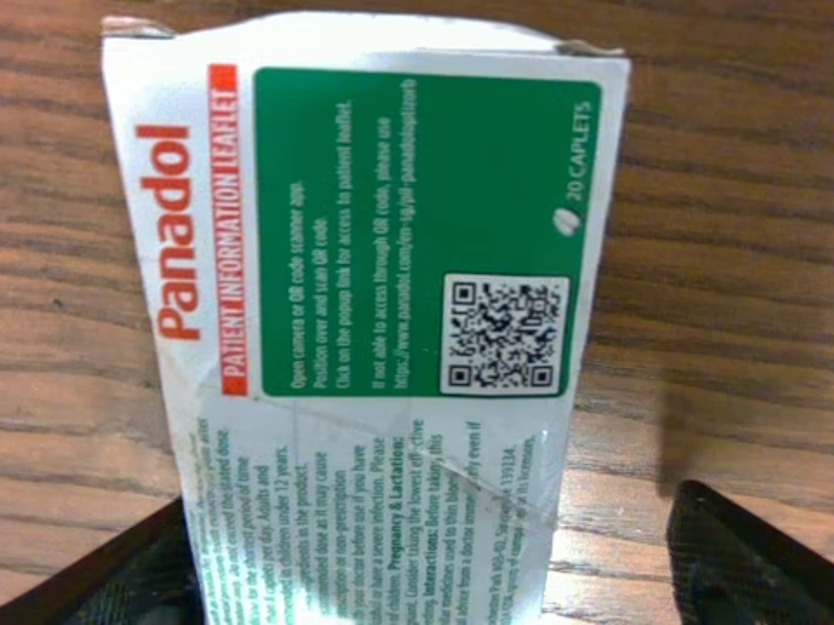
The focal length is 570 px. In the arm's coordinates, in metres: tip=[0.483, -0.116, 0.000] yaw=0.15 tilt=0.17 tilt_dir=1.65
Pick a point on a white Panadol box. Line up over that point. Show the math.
White Panadol box: pixel (369, 153)
Spot straight below the gripper: (431, 513)
Error right in the image: about -0.006 m
Error up in the image: about 0.059 m
Image right, in the arm's axes = (cos(yaw), sin(yaw)) = (cos(0.15), sin(0.15)) = (0.989, 0.149)
Image up, in the arm's axes = (-sin(yaw), cos(yaw)) = (-0.149, 0.989)
Move = error right * image right + error up * image up = -0.006 * (0.989, 0.149) + 0.059 * (-0.149, 0.989) = (-0.015, 0.057) m
New position = tip + move = (0.483, -0.116) + (-0.015, 0.057) = (0.468, -0.059) m
Distance to move = sqrt((-0.015)^2 + 0.057^2) = 0.059 m
Lined up already (within 0.02 m)? 0.059 >= 0.02, so no
